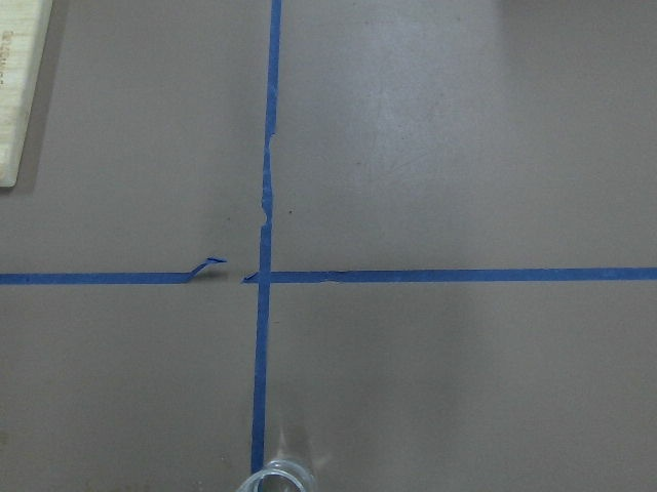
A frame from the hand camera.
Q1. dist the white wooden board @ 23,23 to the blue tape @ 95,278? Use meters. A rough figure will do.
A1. 0.27m

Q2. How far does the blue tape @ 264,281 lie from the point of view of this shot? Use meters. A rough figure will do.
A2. 0.40m

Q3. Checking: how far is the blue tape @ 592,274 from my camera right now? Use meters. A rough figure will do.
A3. 0.38m

